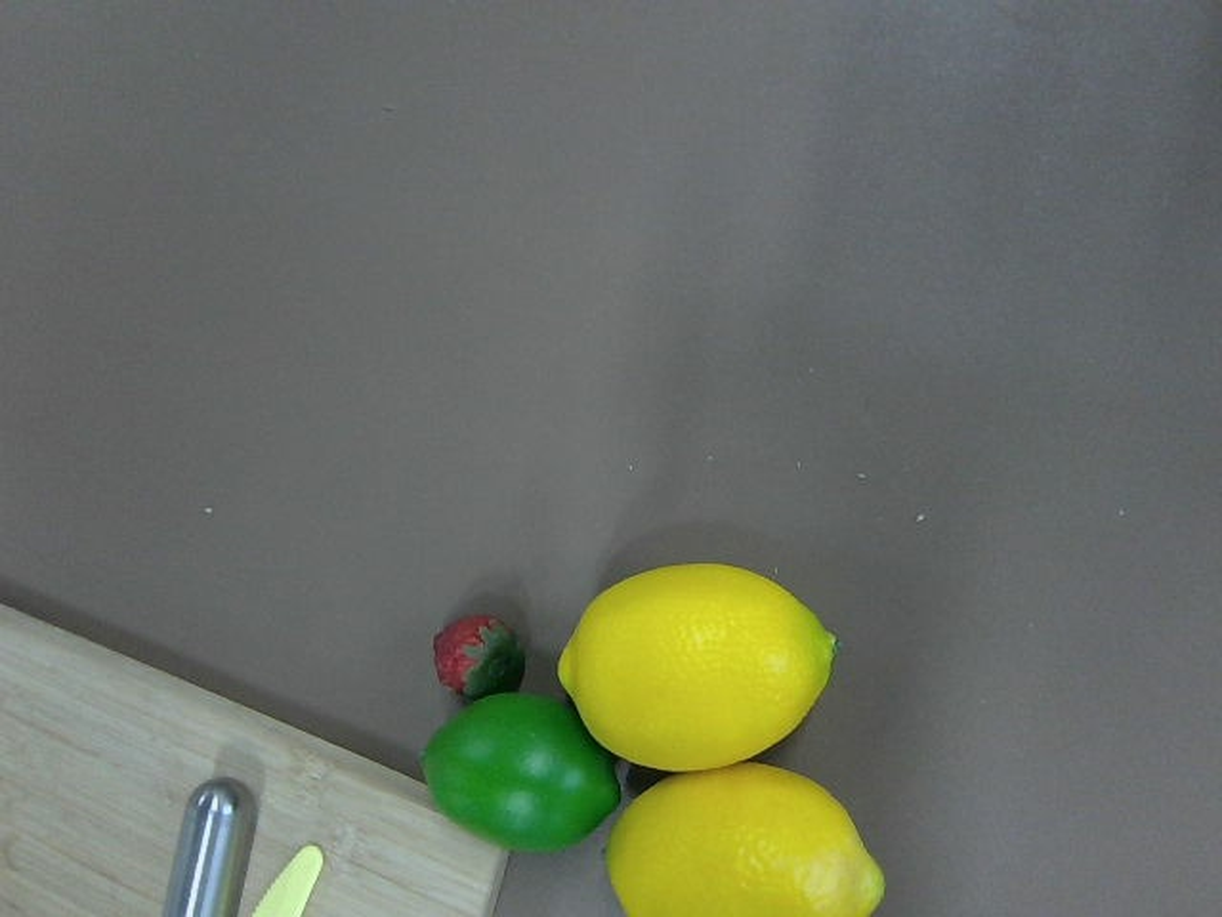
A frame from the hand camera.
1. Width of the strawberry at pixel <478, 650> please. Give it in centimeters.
Roughly 3.2 cm.
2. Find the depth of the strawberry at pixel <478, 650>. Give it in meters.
Roughly 0.325 m.
